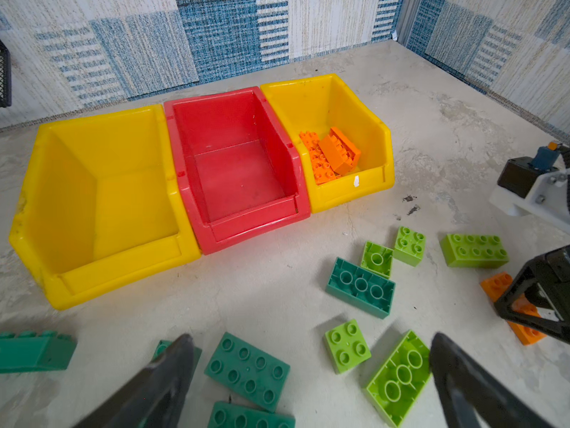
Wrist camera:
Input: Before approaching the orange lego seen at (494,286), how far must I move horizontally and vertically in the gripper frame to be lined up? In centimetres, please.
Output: right: 20.2, then down: 10.1
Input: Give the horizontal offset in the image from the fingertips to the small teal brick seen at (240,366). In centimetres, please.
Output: left: 5.7
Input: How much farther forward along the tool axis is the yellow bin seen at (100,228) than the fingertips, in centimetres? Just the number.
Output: 17.8
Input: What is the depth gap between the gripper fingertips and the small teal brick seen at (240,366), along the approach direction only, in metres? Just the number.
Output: 0.060
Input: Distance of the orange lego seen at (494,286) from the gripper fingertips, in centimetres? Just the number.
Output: 26.2
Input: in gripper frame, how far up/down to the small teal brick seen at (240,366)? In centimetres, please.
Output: down: 11.0
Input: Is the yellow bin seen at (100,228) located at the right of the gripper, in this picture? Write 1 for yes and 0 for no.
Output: 0
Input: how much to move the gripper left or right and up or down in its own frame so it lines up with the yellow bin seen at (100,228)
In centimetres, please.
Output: left: 24.0, then down: 5.7
